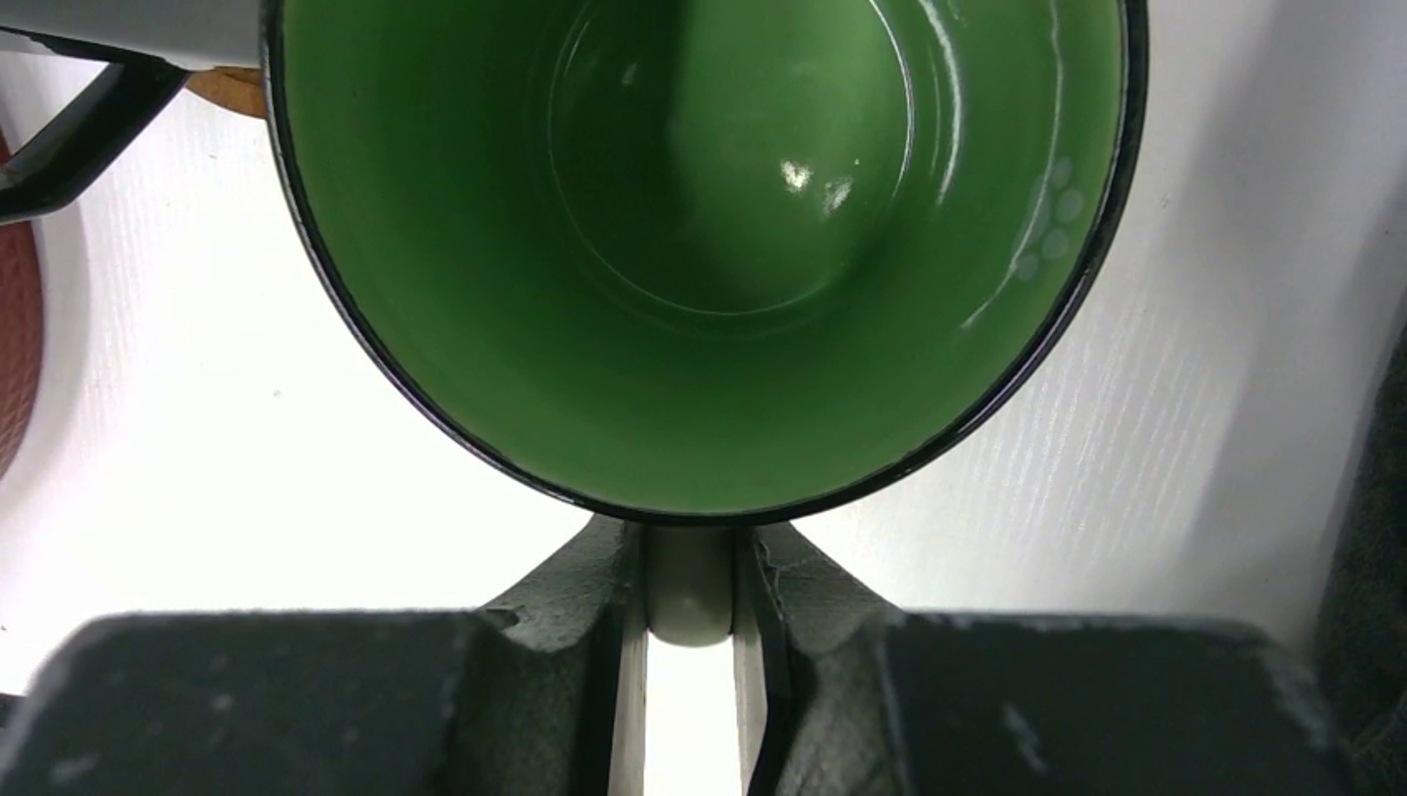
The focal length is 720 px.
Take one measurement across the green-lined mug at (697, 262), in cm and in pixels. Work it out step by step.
Physical size ~ 9.8 cm
Edge pixels: (316, 262), (1099, 262)
Size in the image = 1099 - 316 = 783 px
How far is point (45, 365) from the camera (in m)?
0.245
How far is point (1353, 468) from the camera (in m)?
0.221
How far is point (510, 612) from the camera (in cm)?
7.6
